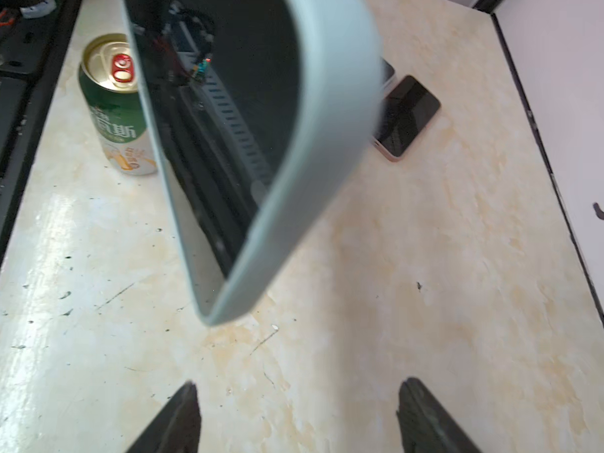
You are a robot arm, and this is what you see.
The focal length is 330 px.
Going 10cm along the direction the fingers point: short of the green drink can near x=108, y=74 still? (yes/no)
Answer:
yes
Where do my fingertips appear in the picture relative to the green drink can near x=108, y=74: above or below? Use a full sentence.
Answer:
The fingertips appear below the green drink can near x=108, y=74 in the picture.
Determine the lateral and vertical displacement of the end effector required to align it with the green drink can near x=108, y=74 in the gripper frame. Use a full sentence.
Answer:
In the gripper's frame, pointing the fingers straight at the green drink can near x=108, y=74 calls for a shift of 14cm to the left and 6cm up.
